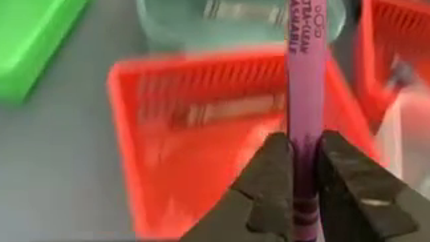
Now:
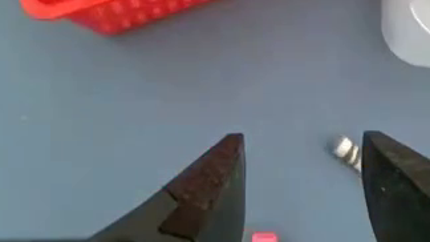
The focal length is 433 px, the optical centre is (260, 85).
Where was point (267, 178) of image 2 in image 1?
out of view
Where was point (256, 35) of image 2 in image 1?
out of view
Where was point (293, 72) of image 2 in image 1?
out of view
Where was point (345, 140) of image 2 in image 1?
out of view
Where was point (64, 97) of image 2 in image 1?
out of view
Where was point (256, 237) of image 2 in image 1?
out of view
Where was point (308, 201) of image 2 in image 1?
out of view
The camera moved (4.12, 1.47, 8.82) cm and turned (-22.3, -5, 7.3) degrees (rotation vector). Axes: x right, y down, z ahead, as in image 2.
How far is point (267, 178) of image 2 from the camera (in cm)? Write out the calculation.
In image 1: out of view, so can't triangulate
Depth ≈ 19.0 cm
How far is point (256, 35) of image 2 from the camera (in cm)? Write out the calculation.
In image 1: out of view, so can't triangulate
Depth ≈ 20.6 cm
